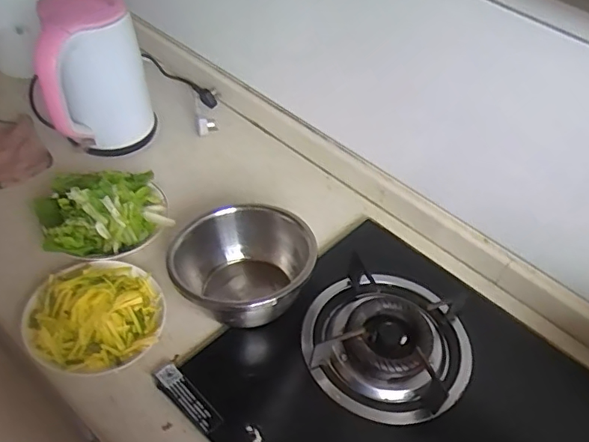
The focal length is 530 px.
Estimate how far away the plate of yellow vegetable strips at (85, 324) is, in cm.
69.5
